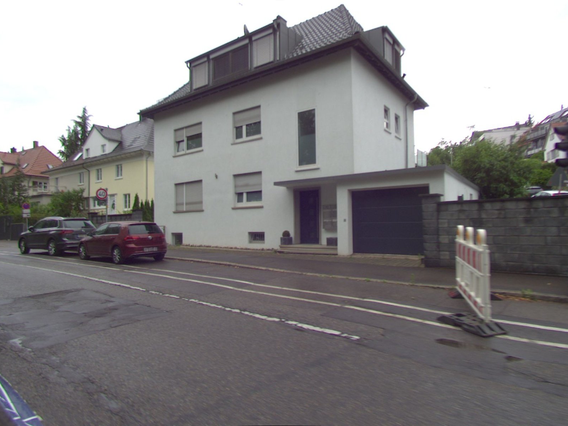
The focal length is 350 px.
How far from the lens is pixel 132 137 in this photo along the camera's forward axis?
3562cm

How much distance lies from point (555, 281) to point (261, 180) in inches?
437

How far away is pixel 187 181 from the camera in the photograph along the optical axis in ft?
61.1

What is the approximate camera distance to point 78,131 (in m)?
69.9

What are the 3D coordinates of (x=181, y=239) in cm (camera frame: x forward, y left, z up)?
(1921, 554, -138)

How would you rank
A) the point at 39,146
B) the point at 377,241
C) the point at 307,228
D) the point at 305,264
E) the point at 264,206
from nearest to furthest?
1. the point at 305,264
2. the point at 377,241
3. the point at 307,228
4. the point at 264,206
5. the point at 39,146

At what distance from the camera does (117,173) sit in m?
34.0

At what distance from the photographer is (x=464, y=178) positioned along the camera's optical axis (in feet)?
40.6

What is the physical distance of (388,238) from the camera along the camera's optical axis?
11729 mm

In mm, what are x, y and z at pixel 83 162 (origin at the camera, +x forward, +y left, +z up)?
(37018, 20977, 5109)

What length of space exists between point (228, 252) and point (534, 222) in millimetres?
10422

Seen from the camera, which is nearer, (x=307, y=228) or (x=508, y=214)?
(x=508, y=214)

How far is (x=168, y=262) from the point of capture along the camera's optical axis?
40.9ft

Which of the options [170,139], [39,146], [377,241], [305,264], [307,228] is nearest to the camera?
[305,264]

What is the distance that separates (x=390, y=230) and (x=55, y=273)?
10.3m

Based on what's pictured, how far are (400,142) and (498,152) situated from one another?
4283 millimetres

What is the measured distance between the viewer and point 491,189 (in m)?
15.9

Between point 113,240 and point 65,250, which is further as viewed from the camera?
point 65,250

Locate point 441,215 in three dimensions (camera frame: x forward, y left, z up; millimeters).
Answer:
(9209, -4094, -56)

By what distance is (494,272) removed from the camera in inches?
182

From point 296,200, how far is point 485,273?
10117 millimetres

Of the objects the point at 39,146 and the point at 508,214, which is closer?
the point at 508,214

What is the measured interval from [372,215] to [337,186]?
157 centimetres
